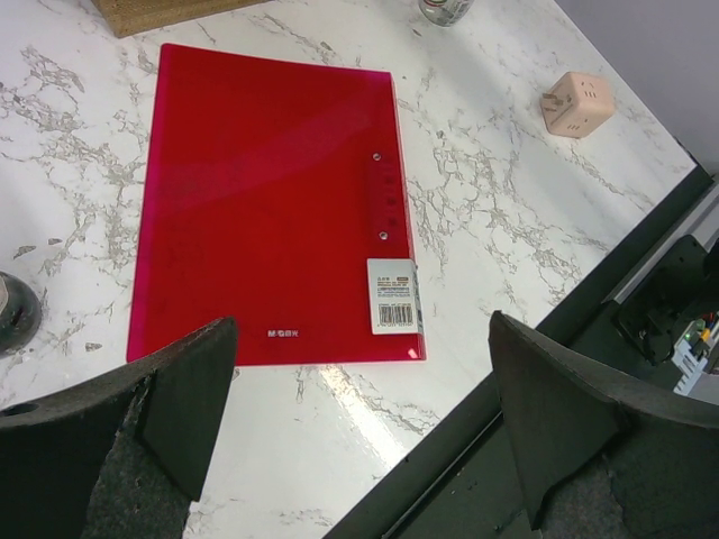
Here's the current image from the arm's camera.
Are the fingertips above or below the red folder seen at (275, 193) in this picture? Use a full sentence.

The fingertips appear below the red folder seen at (275, 193) in the picture.

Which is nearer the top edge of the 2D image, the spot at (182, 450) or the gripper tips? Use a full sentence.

The gripper tips are closer to the top edge than the spot at (182, 450).

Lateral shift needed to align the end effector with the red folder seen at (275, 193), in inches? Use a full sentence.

In the left-right direction, the red folder seen at (275, 193) is displaced from the claw by 3.2 inches to the left.

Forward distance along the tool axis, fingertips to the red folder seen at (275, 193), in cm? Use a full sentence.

In the pointing direction, the distance still to close between the jaws and the red folder seen at (275, 193) is 23.5 centimetres.

